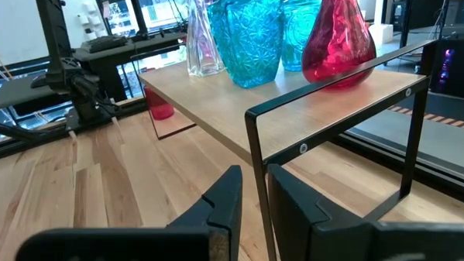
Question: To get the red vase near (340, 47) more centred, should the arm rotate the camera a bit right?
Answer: Yes

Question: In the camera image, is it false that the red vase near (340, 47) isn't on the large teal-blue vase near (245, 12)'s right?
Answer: Yes

